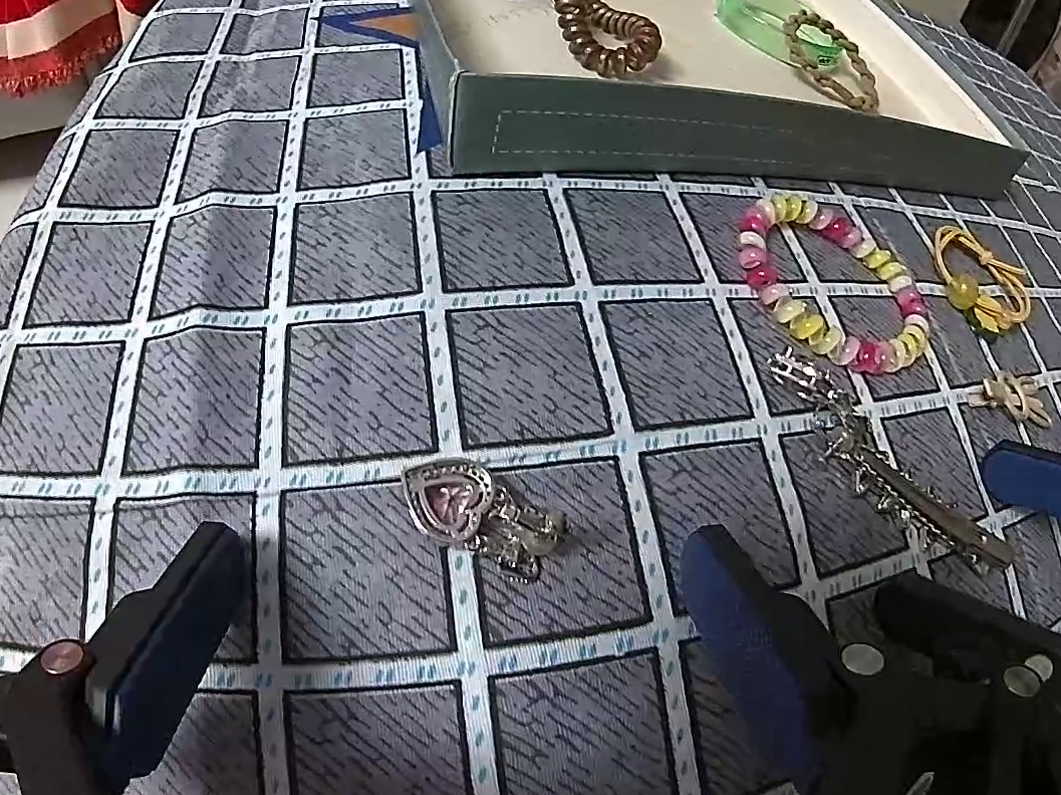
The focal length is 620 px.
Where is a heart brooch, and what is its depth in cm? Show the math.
Location: (471, 514)
Endpoints: (405, 469), (544, 559)
Size in the image = √((544 − 405)² + (559 − 469)²) = 166 px
Actual size ≈ 3.4 cm
Depth = focal length × actual size / size in the image = 620 × 3.4 / 166 = 12.7 cm
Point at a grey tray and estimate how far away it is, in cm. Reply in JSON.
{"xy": [707, 133], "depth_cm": 17.4}
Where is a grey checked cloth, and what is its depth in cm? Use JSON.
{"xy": [355, 328], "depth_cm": 14.8}
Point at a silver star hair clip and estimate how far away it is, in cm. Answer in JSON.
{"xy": [897, 479], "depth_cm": 13.4}
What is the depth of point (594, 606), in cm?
11.5
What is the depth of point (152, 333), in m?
0.143
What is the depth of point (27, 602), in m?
0.103
